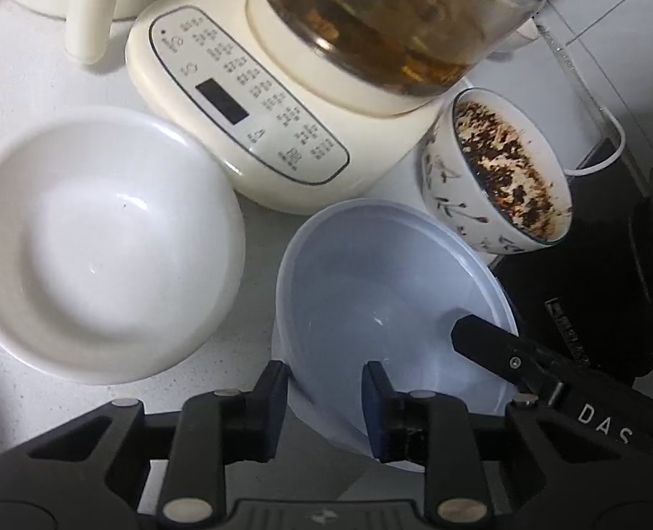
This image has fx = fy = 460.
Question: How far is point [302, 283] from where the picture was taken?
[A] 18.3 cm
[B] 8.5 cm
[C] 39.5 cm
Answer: A

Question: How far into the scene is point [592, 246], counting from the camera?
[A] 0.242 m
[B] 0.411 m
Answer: B

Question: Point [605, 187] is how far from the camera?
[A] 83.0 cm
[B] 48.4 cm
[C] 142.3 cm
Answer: B

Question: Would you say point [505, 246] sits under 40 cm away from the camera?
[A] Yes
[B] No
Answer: A

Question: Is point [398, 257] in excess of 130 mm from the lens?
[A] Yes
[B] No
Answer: A

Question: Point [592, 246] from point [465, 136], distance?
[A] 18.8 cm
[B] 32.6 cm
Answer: A

